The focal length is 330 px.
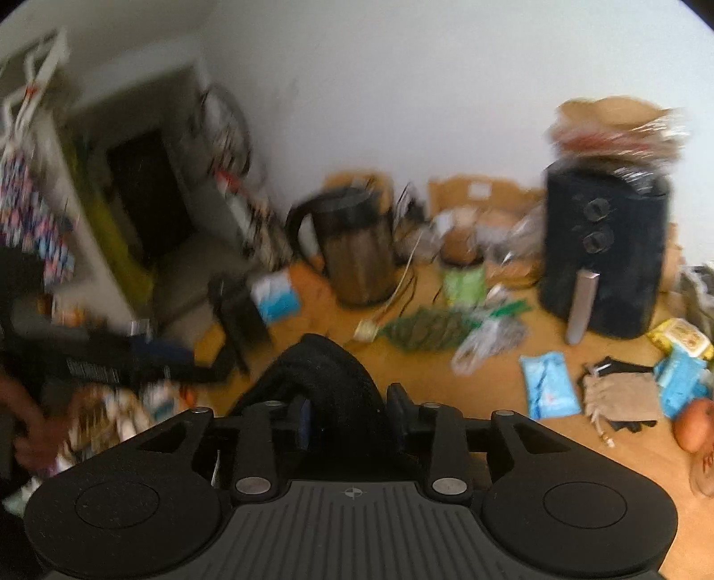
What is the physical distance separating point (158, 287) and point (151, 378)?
356.2 cm

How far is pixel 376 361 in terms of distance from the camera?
22.99 inches

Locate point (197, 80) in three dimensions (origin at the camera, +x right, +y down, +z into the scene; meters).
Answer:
(-1.224, -1.812, 1.980)

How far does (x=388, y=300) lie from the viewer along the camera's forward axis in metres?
0.729

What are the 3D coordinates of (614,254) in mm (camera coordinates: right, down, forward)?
(391, -82, 384)

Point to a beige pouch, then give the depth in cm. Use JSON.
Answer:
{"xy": [620, 397], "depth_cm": 34.3}

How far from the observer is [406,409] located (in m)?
0.115

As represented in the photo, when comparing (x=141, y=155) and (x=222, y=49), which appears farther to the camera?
(x=141, y=155)

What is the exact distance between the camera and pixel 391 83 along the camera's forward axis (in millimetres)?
945

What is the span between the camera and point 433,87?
0.842 metres

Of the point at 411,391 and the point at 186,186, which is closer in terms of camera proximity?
the point at 411,391

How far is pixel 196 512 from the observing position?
1.84 inches

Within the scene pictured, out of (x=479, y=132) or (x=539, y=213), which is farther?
(x=479, y=132)

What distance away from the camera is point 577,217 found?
0.410 m

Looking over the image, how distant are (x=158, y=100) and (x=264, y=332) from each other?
342.9 cm

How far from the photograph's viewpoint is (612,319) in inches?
17.24

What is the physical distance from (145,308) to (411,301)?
2355 mm

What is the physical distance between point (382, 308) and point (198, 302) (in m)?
2.361
